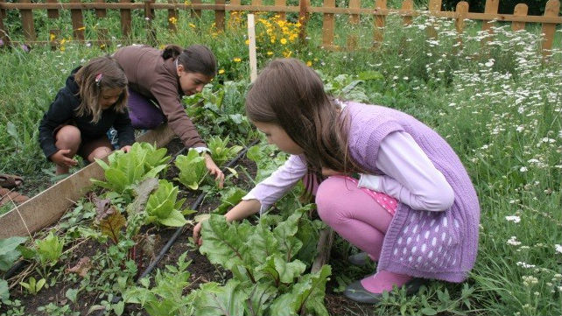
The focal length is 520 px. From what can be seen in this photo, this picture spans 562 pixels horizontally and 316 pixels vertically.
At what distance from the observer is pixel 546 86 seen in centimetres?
380

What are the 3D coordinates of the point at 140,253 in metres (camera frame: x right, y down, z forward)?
(-0.68, 0.46, 2.49)

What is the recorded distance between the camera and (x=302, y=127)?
1.97 m

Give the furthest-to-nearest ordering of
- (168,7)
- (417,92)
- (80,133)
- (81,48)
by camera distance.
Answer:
(168,7) > (81,48) > (417,92) > (80,133)

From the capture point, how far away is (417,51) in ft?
19.4

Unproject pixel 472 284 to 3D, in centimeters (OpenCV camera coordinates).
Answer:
(83, 55, 224)

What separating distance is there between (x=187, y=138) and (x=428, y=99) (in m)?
2.53

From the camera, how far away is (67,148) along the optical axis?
3439 mm

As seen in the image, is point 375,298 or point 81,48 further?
point 81,48

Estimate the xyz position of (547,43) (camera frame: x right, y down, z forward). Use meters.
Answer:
(3.52, -1.52, 6.83)

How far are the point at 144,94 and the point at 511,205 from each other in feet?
8.94

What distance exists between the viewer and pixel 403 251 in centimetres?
203

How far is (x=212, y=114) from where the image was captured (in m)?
4.18

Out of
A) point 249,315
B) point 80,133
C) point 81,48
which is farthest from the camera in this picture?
point 81,48

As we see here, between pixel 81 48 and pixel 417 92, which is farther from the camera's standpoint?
pixel 81 48

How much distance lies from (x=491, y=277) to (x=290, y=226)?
2.87 feet

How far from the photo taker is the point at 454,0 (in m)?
13.5

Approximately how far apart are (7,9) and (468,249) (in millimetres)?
8715

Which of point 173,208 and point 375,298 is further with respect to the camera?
point 173,208

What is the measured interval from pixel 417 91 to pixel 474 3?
9158 mm

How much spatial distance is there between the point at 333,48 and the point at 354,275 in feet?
16.4

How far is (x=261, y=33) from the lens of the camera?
650 cm
